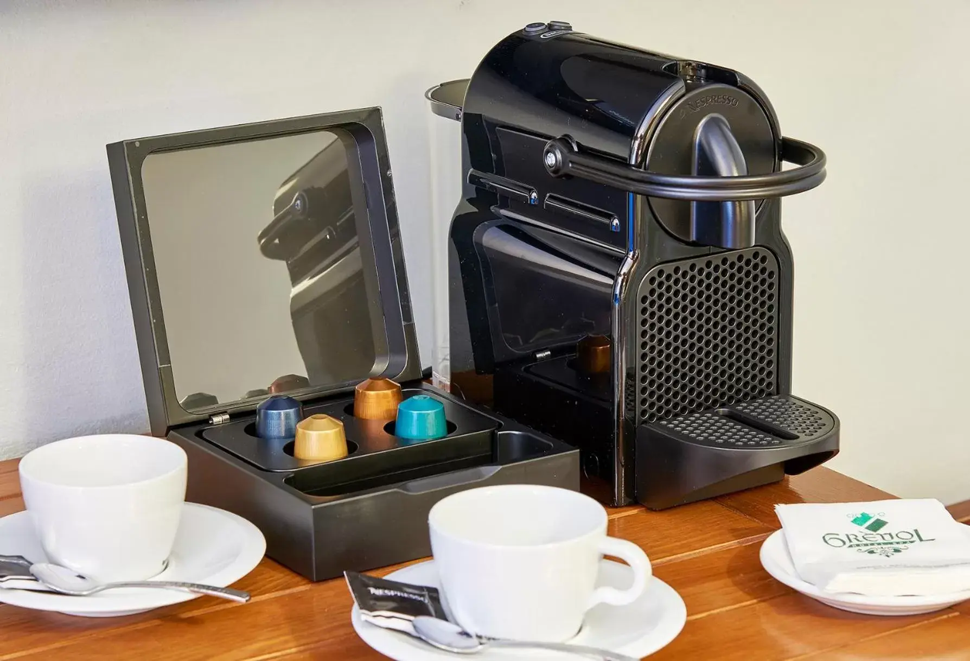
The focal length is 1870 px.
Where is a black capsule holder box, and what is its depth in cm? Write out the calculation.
Pixel: (364, 481)
Endpoints: (189, 498), (576, 460)
Size in pixels = √((576 - 189)² + (498 - 460)²) = 389 px
True size ≈ 20.6 cm
Distance from the camera = focal length · true size / size in pixels = 1870 · 20.6 / 389 = 99.0 cm
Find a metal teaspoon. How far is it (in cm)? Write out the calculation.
Pixel: (90, 585)
Endpoints: (30, 572), (247, 595)
Size in pixels = √((247 - 30)² + (595 - 572)²) = 218 px
True size ≈ 10.3 cm
Distance from the camera = focal length · true size / size in pixels = 1870 · 10.3 / 218 = 88.4 cm
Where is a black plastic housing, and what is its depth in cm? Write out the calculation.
Pixel: (621, 260)
Endpoints: (559, 31), (687, 501)
Size in pixels = √((687 - 559)² + (501 - 31)²) = 487 px
True size ≈ 27.1 cm
Distance from the camera = focal length · true size / size in pixels = 1870 · 27.1 / 487 = 104.1 cm
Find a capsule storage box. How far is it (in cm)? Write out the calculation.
Pixel: (298, 329)
Endpoints: (185, 135), (414, 558)
Size in pixels = √((414 - 185)² + (558 - 135)²) = 481 px
True size ≈ 28.7 cm
Distance from the camera = focal length · true size / size in pixels = 1870 · 28.7 / 481 = 111.6 cm
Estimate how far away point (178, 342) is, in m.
1.105
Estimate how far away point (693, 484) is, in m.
1.015
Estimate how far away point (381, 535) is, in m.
0.945
